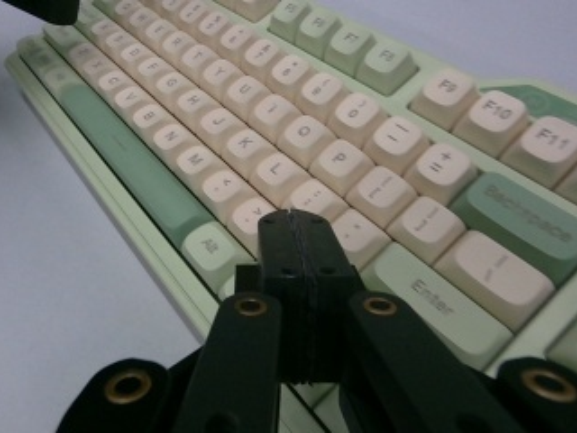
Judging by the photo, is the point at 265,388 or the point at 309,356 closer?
the point at 265,388

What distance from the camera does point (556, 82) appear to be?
19.2 centimetres

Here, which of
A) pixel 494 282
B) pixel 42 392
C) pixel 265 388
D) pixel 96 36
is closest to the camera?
pixel 265 388

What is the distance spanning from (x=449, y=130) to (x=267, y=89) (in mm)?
75

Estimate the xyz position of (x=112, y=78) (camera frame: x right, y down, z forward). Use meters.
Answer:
(-0.089, -0.070, 0.191)

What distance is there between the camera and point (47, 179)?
0.655 feet

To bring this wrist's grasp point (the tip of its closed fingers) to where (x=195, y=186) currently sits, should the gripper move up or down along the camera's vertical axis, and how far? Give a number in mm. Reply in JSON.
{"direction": "up", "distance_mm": 18}

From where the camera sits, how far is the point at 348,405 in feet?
0.231

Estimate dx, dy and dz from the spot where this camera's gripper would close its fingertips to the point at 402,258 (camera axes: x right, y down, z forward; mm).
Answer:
(36, 7, 11)

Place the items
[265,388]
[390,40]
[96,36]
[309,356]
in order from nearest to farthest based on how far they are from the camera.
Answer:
[265,388], [309,356], [390,40], [96,36]

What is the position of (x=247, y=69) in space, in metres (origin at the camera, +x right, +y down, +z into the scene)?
(-0.019, -0.068, 0.180)

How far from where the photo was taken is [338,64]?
0.171 meters

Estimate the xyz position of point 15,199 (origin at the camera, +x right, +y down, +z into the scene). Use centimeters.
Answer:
(-14.5, -0.9, 19.6)

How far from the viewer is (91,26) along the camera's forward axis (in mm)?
220

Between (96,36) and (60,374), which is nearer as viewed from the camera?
(60,374)

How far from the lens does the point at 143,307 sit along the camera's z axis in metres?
0.156

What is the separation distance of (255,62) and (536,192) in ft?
0.397

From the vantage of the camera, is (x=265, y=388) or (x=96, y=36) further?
(x=96, y=36)

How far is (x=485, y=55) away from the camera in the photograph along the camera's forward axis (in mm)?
207

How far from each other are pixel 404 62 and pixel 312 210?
7.3cm

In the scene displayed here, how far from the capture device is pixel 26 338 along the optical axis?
0.155m

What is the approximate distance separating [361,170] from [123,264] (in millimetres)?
108

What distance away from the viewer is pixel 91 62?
0.200 m

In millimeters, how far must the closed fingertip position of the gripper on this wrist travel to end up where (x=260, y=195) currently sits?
38

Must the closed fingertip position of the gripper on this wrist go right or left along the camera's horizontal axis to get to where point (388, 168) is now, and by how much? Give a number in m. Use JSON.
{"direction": "right", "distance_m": 0.036}

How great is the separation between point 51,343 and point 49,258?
0.041 m

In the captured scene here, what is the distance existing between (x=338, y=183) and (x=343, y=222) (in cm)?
1.7
